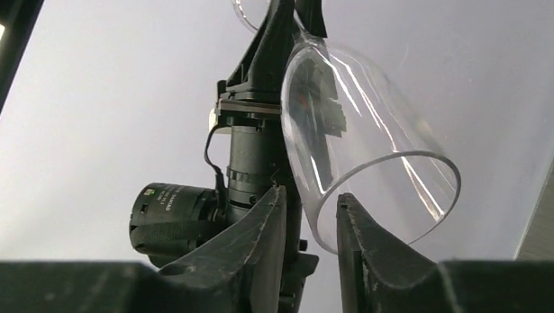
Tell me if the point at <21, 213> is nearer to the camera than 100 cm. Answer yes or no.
Yes

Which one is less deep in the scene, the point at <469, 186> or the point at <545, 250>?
The point at <545, 250>

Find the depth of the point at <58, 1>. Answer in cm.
70.2 cm

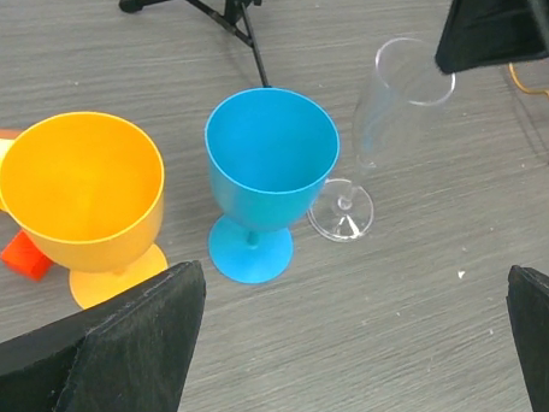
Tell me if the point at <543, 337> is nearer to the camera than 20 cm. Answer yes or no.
Yes

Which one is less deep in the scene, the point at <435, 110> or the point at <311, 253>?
The point at <435, 110>

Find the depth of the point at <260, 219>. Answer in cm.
35.1 cm

